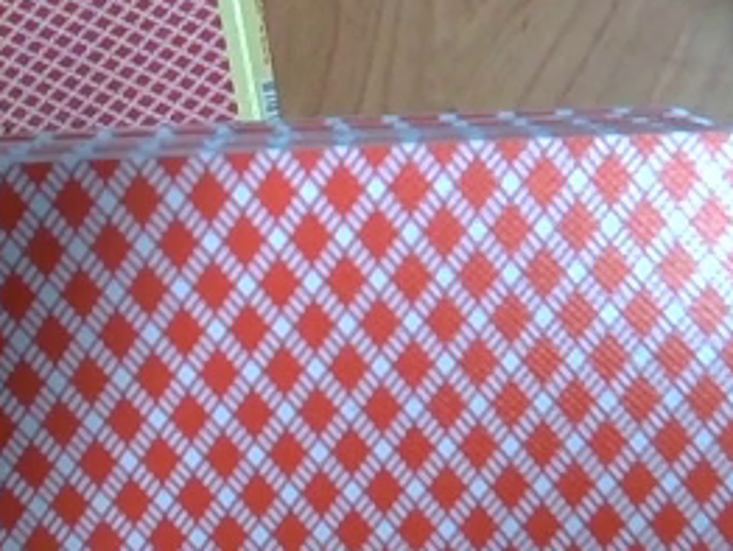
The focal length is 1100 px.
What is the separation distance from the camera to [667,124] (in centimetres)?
6.9

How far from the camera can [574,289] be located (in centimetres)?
6.6

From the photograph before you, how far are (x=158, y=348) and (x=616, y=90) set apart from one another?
0.16 meters

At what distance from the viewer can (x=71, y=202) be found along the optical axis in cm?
6.3

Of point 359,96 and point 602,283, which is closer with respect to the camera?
point 602,283

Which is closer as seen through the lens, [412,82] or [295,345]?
[295,345]

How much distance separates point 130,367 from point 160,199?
0.01 meters

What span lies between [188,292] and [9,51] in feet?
0.47

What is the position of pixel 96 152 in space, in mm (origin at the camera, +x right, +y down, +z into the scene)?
(-16, -7, 63)

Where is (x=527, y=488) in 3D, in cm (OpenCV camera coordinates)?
(1.0, 1.3, 6.9)

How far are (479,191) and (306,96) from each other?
150 mm

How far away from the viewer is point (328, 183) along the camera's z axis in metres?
0.06

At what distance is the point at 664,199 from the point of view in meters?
0.07

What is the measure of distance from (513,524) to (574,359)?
0.036ft

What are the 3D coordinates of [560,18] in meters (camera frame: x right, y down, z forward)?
(0.036, -0.049, 0.207)

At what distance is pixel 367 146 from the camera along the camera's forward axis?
0.06m

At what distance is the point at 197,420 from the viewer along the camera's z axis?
0.216ft

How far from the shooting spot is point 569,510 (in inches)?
2.72

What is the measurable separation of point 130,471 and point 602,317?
1.18 inches

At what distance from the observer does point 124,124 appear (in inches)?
7.53
